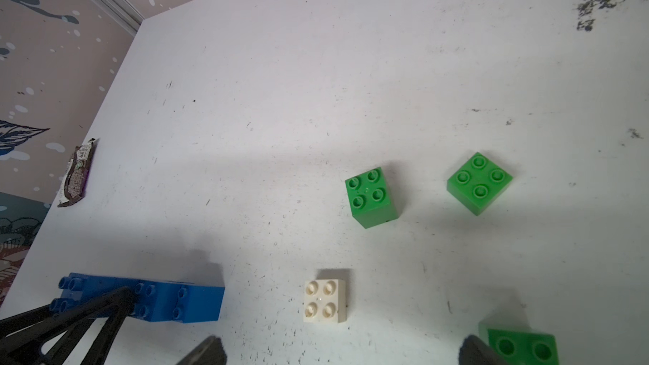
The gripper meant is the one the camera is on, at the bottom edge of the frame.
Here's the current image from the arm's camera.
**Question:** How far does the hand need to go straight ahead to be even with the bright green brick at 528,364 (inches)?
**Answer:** Around 0.7 inches forward.

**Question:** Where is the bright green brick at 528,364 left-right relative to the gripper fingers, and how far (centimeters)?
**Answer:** Something like 9.7 centimeters right.

